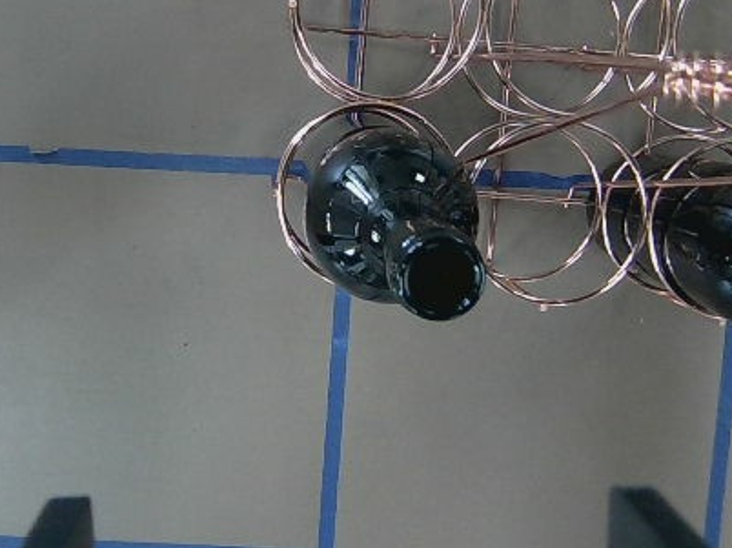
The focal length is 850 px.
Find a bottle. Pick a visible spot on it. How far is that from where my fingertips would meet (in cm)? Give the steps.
Where the fingertips would meet: pixel (344, 503), depth ≈ 16.0 cm
Bottle: pixel (390, 193), depth ≈ 32.8 cm
Forward = object depth − fingertip depth = 32.8 − 16.0 = 16.8 cm
Right of the fingertips ≈ 3.0 cm
Down from the fingertips ≈ -5.9 cm
Distance = √(forward² + right² + down²) = √(16.8² + 3.0² + (-5.9)²) = 18.1 cm
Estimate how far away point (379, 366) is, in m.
0.511
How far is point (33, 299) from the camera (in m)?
0.506
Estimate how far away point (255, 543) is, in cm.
51.9
